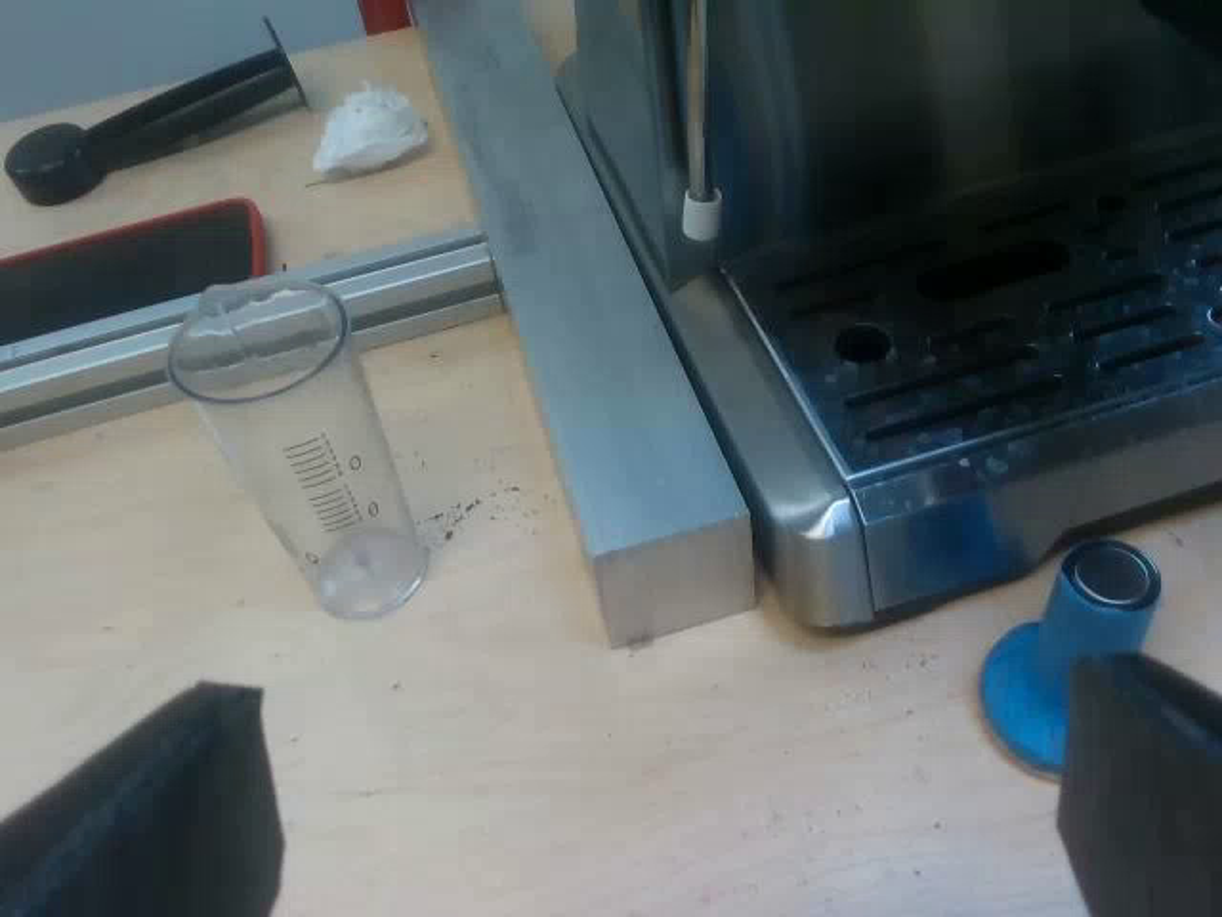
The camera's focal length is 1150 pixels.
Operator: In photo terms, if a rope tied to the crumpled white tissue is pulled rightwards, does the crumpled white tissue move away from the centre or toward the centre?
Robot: toward the centre
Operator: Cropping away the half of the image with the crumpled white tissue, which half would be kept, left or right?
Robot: right
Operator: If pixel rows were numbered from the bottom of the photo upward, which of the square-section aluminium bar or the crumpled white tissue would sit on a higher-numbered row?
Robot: the crumpled white tissue
